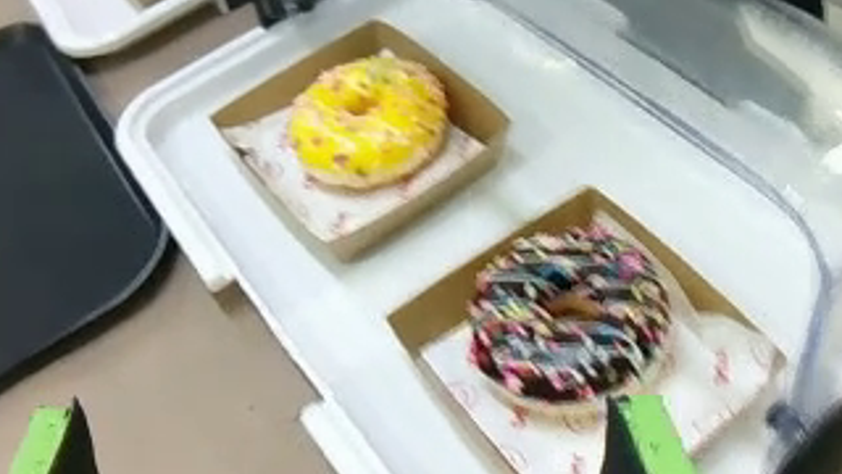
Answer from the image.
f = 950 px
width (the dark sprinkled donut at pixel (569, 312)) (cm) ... 9.1
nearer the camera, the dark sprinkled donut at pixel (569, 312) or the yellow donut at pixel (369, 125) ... dark sprinkled donut
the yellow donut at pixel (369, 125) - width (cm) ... 9.4
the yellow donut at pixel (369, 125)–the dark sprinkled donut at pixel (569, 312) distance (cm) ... 17.4
